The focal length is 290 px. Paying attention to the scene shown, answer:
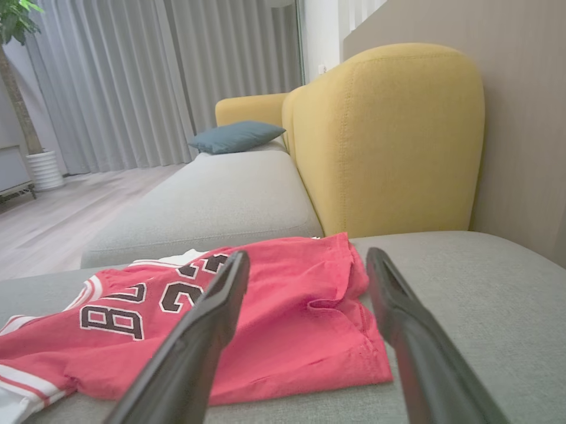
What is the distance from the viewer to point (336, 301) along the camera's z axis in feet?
0.93

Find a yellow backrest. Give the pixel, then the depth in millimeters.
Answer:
(391, 135), 527 millimeters

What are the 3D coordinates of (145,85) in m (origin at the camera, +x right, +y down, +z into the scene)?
(-1.561, -1.434, 3.507)

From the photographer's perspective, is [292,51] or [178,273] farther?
[292,51]

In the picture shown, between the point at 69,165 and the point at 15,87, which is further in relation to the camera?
the point at 69,165

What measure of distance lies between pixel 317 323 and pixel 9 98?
4.08 meters

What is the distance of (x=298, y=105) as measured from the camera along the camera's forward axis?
1260 mm

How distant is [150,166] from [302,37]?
2.33 meters

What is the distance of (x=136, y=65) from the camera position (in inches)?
135.58

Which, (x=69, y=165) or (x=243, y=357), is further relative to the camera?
(x=69, y=165)

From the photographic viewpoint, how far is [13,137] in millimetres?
3009

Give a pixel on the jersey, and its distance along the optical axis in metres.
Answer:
(279, 330), 0.265 metres

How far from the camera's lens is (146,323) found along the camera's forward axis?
0.29 m

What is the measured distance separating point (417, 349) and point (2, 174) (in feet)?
10.98

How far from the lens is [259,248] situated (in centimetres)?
39.0

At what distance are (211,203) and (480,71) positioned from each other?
0.66m

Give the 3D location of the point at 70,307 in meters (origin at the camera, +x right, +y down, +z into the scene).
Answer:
(-0.240, 0.109, 0.331)

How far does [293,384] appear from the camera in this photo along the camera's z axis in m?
0.21

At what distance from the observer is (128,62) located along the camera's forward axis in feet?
11.25

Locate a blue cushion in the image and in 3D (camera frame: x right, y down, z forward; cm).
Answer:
(236, 135), at (-26.4, -43.7, 173.7)
